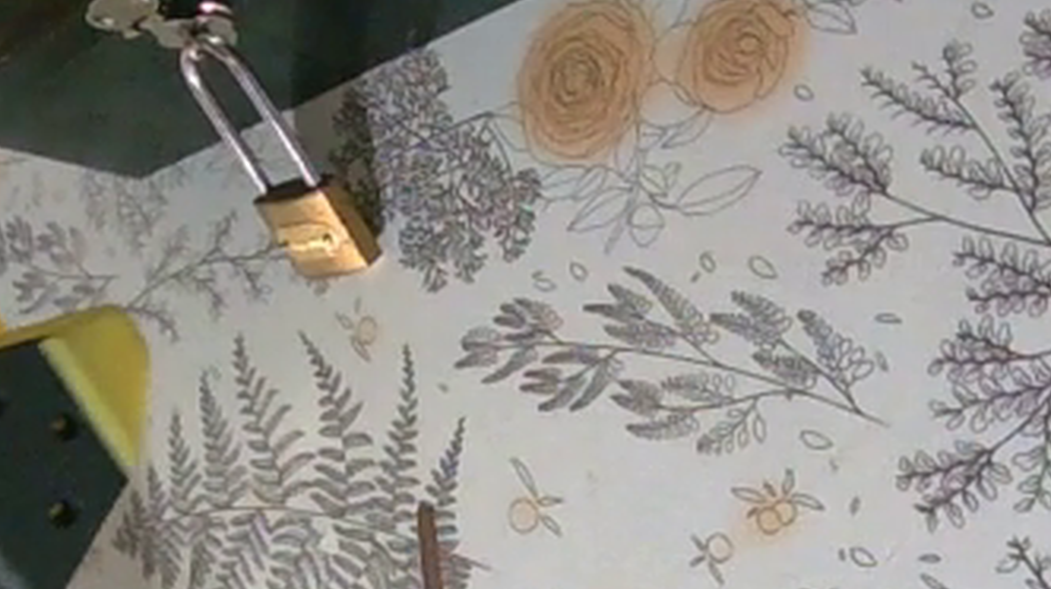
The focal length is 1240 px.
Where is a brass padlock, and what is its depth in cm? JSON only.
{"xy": [314, 223], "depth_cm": 32.7}
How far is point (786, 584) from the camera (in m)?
0.24
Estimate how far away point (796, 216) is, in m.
0.25
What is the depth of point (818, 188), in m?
0.25
